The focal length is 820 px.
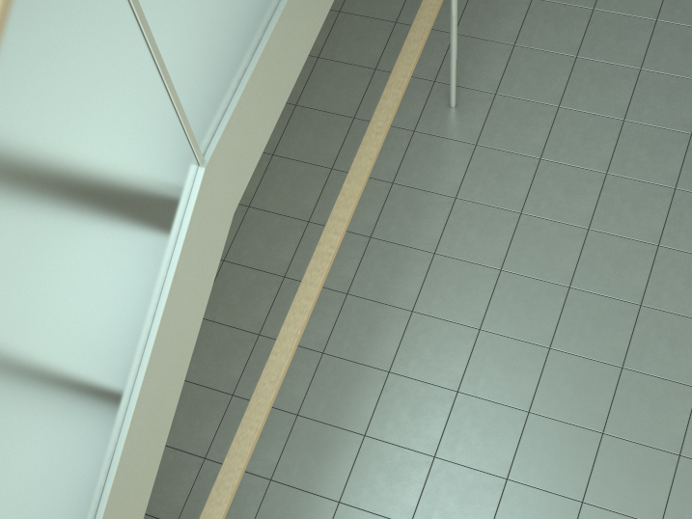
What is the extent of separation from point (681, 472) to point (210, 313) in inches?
87.9

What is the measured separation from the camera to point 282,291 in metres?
3.99

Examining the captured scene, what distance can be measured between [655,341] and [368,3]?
2.45 metres

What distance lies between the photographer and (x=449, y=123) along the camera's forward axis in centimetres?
440

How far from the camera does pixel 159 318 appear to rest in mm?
2185

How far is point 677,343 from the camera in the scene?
11.8 ft

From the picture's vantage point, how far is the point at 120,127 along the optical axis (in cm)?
190

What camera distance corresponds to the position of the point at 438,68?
4.60 m

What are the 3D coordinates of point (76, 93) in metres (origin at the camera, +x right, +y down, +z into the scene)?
(-0.52, -0.31, 1.74)

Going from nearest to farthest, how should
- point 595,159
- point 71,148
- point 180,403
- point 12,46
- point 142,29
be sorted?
point 12,46, point 71,148, point 142,29, point 180,403, point 595,159

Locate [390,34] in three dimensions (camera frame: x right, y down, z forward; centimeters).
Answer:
(24, -114, 477)

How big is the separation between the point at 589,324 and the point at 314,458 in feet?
4.49

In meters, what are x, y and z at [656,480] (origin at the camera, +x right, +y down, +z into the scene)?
(1.29, 0.90, 3.28)

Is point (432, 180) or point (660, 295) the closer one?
point (660, 295)

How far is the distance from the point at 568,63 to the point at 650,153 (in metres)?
0.67

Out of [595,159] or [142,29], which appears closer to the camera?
[142,29]

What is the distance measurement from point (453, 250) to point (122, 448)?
2.24 m

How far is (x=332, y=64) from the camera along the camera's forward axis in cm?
470

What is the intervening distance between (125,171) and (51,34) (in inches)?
14.5

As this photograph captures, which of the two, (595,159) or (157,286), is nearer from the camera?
(157,286)

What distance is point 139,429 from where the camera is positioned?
7.16 feet

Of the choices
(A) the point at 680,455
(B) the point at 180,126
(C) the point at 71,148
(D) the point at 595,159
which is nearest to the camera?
(C) the point at 71,148

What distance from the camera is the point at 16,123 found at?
159cm
